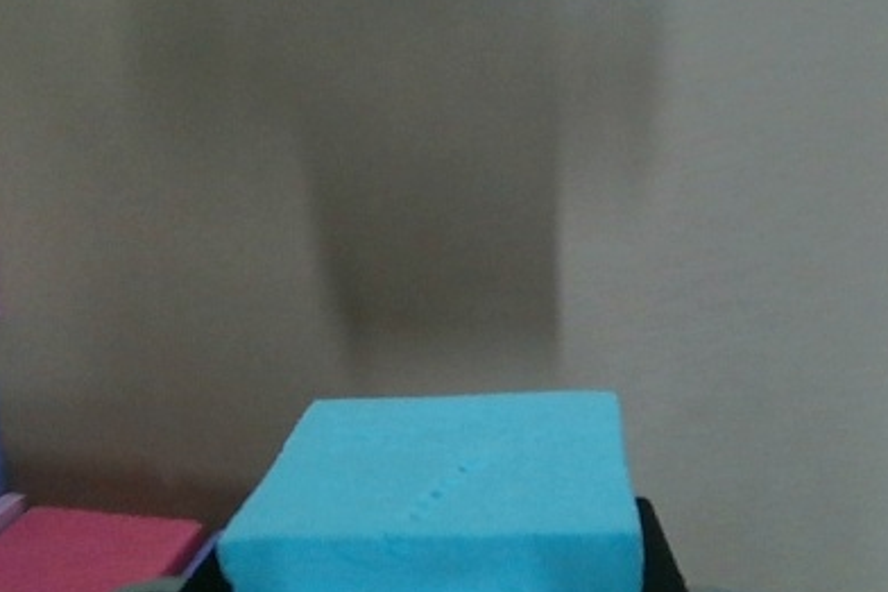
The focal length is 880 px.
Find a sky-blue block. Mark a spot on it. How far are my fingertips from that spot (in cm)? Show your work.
Where the fingertips would meet: pixel (452, 566), depth: about 16.4 cm
Sky-blue block: pixel (433, 559), depth: about 11.8 cm
Forward = object depth - fingertip depth = 11.8 - 16.4 = -4.6 cm
Right of the fingertips: about 0.0 cm
Down from the fingertips: about -1.8 cm
Total distance = sqrt(forward^2 + right^2 + down^2) = sqrt((-4.6)^2 + 0.0^2 + (-1.8)^2) = 4.9 cm
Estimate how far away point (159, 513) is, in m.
0.284
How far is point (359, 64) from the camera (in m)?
0.249
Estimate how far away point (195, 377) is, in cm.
27.3
